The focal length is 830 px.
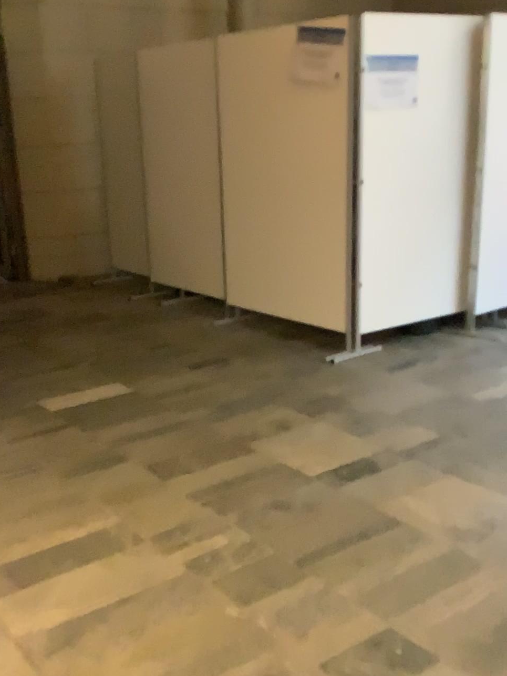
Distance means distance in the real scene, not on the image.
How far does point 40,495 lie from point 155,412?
1.00 m

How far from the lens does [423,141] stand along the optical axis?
16.6ft

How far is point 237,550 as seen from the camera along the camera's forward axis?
2866mm

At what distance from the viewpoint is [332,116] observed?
16.0 ft

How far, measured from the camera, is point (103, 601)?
2566 mm

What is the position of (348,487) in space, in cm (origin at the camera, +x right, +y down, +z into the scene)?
(38, 60, 332)

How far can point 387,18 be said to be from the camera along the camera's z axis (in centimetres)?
475

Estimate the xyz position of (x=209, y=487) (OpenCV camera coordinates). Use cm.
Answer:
(-18, 61, 337)

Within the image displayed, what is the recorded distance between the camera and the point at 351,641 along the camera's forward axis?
2.34 meters

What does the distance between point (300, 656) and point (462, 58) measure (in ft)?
13.0

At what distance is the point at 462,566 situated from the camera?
2712 mm

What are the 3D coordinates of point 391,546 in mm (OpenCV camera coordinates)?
(473, 716, 2851)

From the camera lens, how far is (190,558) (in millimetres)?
2822

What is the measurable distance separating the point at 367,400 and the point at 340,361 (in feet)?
2.21

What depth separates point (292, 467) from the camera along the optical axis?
3533 mm
